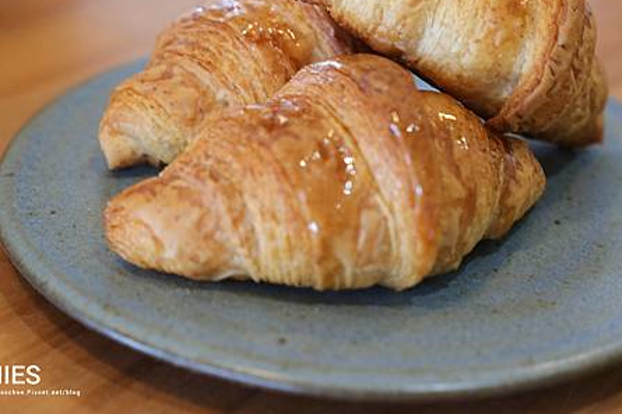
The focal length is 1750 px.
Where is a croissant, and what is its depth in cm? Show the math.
Position in the image: (331, 185)
Edge pixels: (105, 218), (533, 160)
Apparent size = √((533 - 105)² + (218 - 160)²) = 432 px
Real size ≈ 11.8 cm
Depth = focal length · real size / apparent size = 1750 · 11.8 / 432 = 47.8 cm
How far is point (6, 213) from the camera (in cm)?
51.3
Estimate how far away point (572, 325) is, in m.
0.473
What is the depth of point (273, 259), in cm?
47.4
